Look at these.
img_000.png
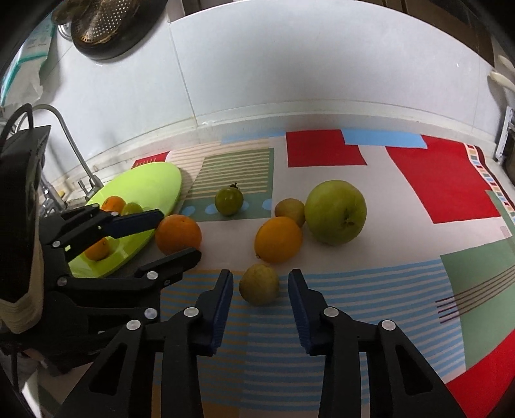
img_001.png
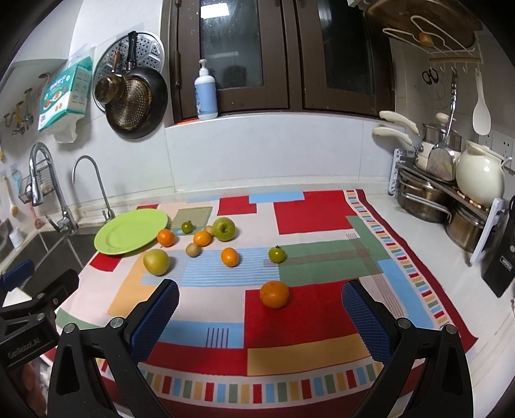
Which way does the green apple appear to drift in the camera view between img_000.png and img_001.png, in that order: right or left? left
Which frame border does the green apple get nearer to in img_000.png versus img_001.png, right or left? right
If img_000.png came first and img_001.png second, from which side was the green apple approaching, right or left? right
